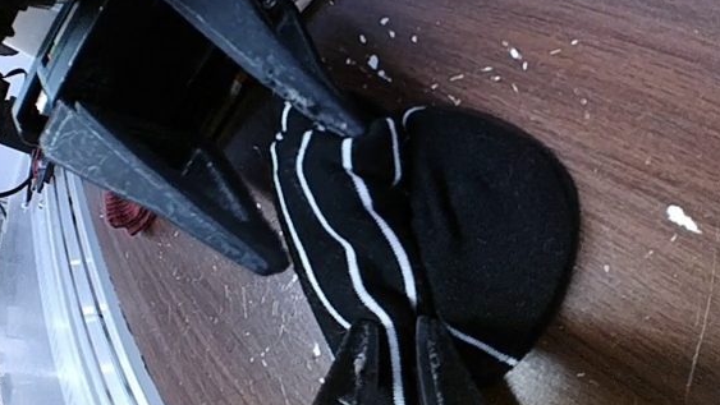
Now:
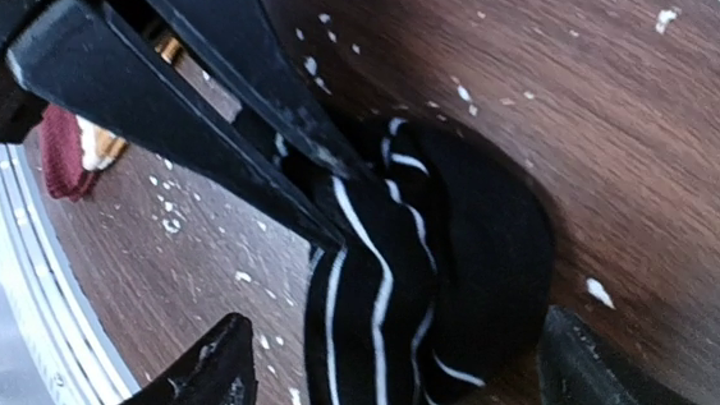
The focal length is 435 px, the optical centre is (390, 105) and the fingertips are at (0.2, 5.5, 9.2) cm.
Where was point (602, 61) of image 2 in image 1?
[635, 0]
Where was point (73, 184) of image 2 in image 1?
[133, 215]
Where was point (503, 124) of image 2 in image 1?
[554, 71]
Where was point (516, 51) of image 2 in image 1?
[556, 9]
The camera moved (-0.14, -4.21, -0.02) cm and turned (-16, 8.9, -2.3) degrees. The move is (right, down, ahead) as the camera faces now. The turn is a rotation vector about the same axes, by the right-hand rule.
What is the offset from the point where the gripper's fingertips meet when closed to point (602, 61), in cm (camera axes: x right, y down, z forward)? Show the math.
Match in image 1: (635, 0)
Lens distortion: significant, but it mostly cancels in the depth
With the camera's turn undone = (635, 0) rotated by (16, -8.9, 2.3) degrees = (579, -118)
Disparity in y = -118 − 61 = -179 px
Pixels from centre = -118 − 105 = -223 px
Depth = (focal length × move down − pixels from centre × move ahead) ÷ disparity = (435 × (-4.21) − (-223) × (-0.02)) ÷ (-179) = (-1831.35 − 4.46) ÷ (-179) = -1835.81 ÷ (-179) = 10.3 cm
Right of the camera ≈ 5.5 cm
Down from the camera ≈ -1.1 cm
Offset = (right, down, depth) − fingertips = (5.5, -1.1, 10.3) − (0.2, 5.5, 9.2) = (5.3, -6.6, 1.1) cm
Is that point where the fingertips would close? no
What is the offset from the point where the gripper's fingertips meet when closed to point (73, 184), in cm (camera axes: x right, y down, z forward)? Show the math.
Match in image 1: (133, 215)
Lens distortion: significant, but it mostly cancels in the depth
With the camera's turn undone = (133, 215) rotated by (16, -8.9, 2.3) degrees = (39, 84)
Disparity in y = 84 − 184 = -100 px
Pixels from centre = 84 − 105 = -21 px
Depth = (focal length × move down − pixels from centre × move ahead) ÷ disparity = (435 × (-4.21) − (-21) × (-0.02)) ÷ (-100) = (-1831.35 − 0.42) ÷ (-100) = -1831.77 ÷ (-100) = 18.3 cm
Right of the camera ≈ -16.6 cm
Down from the camera ≈ 4.1 cm
Offset = (right, down, depth) − fingertips = (-16.6, 4.1, 18.3) − (0.2, 5.5, 9.2) = (-16.8, -1.4, 9.1) cm
Is that point where the fingertips would close? no
